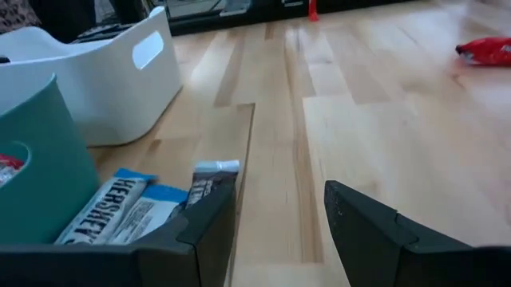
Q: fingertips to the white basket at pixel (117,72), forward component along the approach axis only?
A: approx. 10.2 cm
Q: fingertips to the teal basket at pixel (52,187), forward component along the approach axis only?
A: approx. 2.6 cm
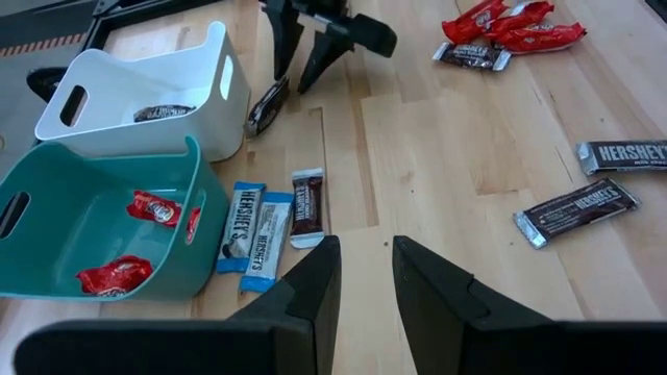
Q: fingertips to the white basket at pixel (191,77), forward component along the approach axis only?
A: approx. 35.2 cm
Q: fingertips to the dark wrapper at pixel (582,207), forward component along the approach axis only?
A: approx. 14.3 cm
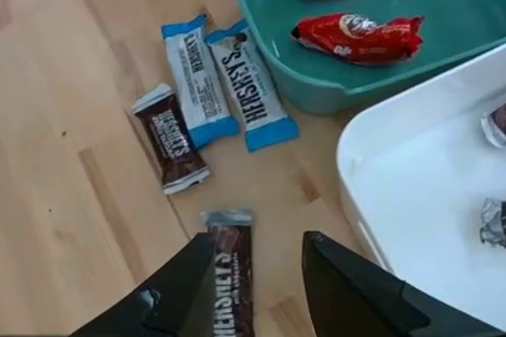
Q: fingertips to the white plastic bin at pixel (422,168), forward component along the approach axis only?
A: approx. 13.7 cm
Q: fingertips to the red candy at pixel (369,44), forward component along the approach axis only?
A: approx. 16.3 cm
